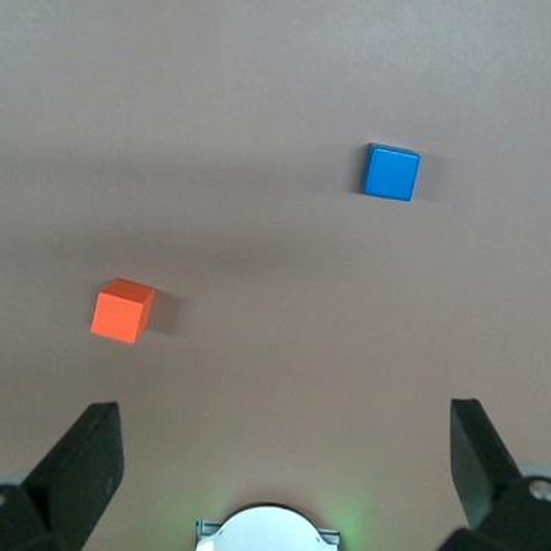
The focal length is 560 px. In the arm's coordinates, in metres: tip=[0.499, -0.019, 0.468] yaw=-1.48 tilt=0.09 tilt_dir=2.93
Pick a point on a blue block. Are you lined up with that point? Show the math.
Blue block: at (392, 168)
Where the gripper would land: (320, 174)
Error right in the image ≈ 0.075 m
Error up in the image ≈ 0.012 m
Image right, in the arm's axes = (cos(yaw), sin(yaw)) = (cos(-1.48), sin(-1.48)) = (0.091, -0.996)
Image up, in the arm's axes = (-sin(yaw), cos(yaw)) = (0.996, 0.091)
Move = error right × image right + error up × image up = 0.075 × (0.091, -0.996) + 0.012 × (0.996, 0.091) = (0.019, -0.074) m
New position = tip + move = (0.499, -0.019) + (0.019, -0.074) = (0.518, -0.093) m
Distance to move = √(0.019² + (-0.074)²) = 0.076 m
Lined up (within 0.02 m)? 0.076 ≥ 0.02, so no
